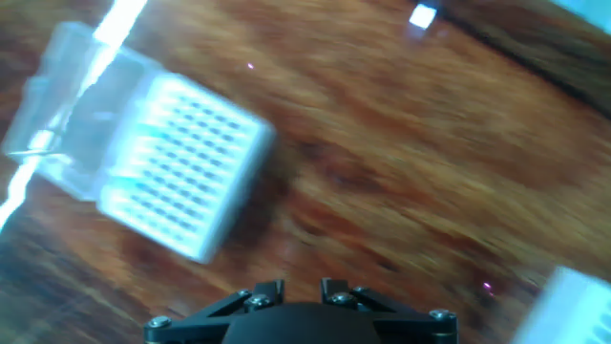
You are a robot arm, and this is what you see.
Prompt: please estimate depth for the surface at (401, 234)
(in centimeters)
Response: 36.8 cm

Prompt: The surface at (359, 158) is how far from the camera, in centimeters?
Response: 37.0 cm

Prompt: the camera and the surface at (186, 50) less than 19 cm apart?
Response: no

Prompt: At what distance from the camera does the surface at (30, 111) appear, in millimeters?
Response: 383 mm

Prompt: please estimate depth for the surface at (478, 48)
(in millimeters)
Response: 364 mm

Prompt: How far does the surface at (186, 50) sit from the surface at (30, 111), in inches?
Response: 5.9 in

